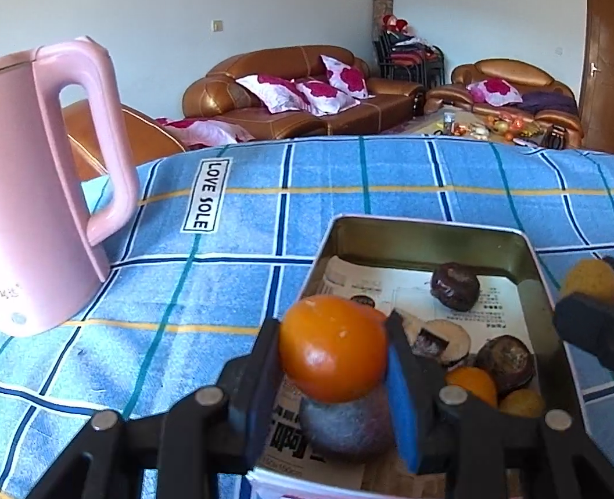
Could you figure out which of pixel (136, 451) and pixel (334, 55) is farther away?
Pixel (334, 55)

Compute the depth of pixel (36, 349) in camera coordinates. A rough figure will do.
0.2 m

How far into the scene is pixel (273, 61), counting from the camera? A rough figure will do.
2.5 m

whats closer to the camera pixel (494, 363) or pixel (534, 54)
Pixel (494, 363)

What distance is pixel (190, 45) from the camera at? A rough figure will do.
2.1 m

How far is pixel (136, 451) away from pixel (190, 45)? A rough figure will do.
2.7 m

